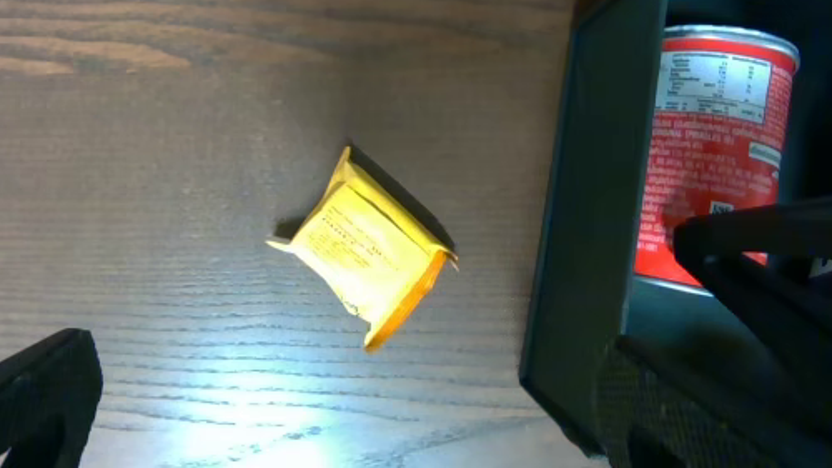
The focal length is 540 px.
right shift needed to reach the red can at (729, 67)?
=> Yep
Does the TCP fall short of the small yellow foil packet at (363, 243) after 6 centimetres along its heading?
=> Yep
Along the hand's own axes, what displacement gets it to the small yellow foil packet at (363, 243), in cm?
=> Right 0.9 centimetres; down 6.4 centimetres; forward 13.1 centimetres
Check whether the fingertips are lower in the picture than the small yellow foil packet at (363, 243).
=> Yep
